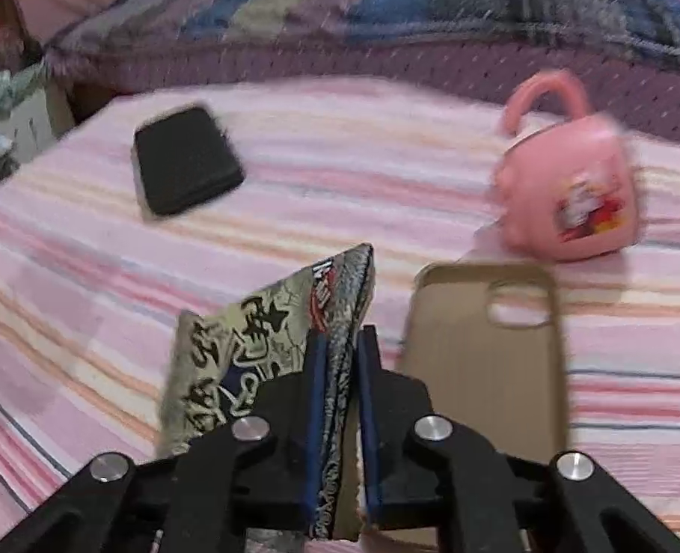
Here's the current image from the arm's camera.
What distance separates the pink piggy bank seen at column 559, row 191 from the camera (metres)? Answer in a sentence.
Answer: The estimated depth of the pink piggy bank seen at column 559, row 191 from the camera is 0.206 m.
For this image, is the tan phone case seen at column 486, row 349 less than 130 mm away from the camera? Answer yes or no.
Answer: No
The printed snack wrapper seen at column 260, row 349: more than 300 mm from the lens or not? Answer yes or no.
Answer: No
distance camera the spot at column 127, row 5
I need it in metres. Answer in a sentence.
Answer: The estimated depth of the spot at column 127, row 5 from the camera is 1.280 m.
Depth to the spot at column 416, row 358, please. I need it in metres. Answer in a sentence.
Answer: The range from the camera to the spot at column 416, row 358 is 0.206 m.
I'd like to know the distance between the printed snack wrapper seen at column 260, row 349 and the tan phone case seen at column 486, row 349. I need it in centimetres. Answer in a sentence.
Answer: The distance from the printed snack wrapper seen at column 260, row 349 to the tan phone case seen at column 486, row 349 is 10.9 cm.
